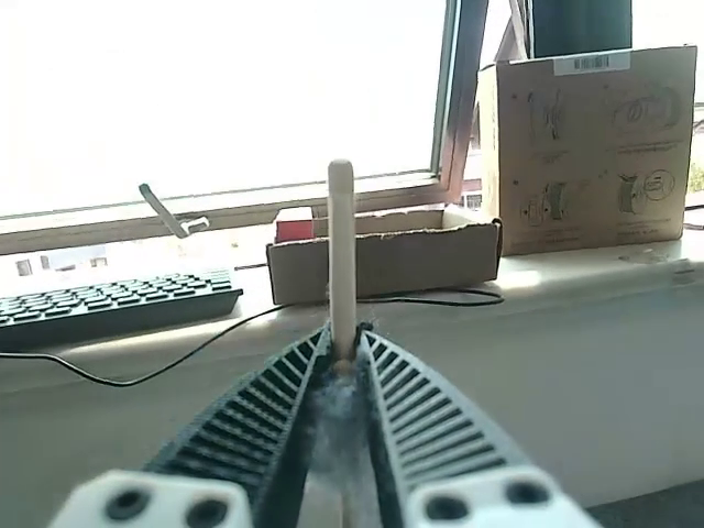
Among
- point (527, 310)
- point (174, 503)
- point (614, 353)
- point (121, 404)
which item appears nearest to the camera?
point (174, 503)

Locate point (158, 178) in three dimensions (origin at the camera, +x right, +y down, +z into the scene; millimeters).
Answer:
(-289, -129, 748)

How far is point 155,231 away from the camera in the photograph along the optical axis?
2.433 feet

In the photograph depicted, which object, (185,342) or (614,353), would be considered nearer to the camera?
(185,342)

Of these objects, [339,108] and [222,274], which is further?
[339,108]

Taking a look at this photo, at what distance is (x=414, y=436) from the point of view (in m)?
0.094

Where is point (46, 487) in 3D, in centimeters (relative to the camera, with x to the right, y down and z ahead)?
(-24.8, 18.2, 40.3)

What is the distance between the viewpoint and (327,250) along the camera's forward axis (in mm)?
386

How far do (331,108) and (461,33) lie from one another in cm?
20.9

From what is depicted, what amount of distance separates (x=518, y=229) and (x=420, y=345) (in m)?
0.148

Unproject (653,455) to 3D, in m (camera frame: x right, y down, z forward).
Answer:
(0.327, 0.207, 0.537)

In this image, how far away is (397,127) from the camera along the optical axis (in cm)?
78.4

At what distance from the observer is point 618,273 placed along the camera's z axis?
0.444 metres

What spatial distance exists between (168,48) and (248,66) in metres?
0.105

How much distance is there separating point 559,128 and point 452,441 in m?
0.425

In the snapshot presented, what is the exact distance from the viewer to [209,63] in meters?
0.687

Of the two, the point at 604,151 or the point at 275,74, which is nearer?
the point at 604,151

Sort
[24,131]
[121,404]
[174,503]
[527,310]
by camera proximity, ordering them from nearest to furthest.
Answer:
[174,503] < [121,404] < [527,310] < [24,131]

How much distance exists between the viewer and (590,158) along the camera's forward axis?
45.8 cm

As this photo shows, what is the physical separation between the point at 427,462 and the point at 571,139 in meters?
0.437

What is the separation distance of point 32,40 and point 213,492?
0.736 m

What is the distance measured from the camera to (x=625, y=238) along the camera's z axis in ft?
1.588

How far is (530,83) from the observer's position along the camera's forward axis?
43.8 cm
